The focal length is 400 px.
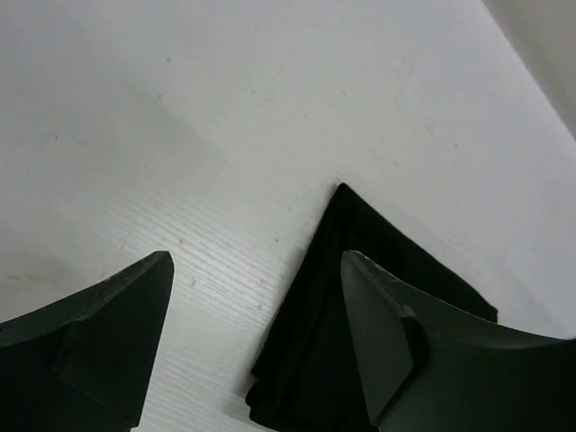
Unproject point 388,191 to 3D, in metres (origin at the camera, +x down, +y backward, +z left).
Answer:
(-0.021, -0.338, -0.085)

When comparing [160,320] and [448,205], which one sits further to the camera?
[448,205]

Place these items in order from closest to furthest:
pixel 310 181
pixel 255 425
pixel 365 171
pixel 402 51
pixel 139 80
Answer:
1. pixel 139 80
2. pixel 255 425
3. pixel 310 181
4. pixel 365 171
5. pixel 402 51

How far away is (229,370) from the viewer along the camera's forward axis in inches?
9.35

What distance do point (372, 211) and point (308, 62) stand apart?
12.5 cm

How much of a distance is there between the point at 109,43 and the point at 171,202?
9.5 centimetres

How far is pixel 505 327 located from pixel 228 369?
0.627 feet

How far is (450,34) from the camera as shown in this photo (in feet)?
1.380

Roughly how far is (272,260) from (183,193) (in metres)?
0.075

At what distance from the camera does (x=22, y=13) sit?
0.624 ft

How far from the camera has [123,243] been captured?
0.684ft

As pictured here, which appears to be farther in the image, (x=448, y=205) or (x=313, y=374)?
(x=448, y=205)

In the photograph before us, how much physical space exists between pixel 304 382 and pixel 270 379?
24 mm

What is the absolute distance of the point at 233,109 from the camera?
0.257m

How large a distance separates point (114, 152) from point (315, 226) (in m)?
0.145

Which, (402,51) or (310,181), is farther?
(402,51)

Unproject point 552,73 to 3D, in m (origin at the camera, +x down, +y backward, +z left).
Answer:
(-0.192, -0.542, -0.354)

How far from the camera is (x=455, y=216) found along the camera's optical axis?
39.3 centimetres

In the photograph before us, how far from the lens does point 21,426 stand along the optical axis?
62 millimetres

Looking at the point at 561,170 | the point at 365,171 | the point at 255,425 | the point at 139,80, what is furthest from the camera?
the point at 561,170

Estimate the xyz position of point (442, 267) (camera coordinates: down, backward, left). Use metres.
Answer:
(0.045, -0.344, -0.132)

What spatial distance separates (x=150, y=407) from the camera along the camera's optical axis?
208 millimetres

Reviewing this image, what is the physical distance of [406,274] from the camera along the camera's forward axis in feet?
1.060
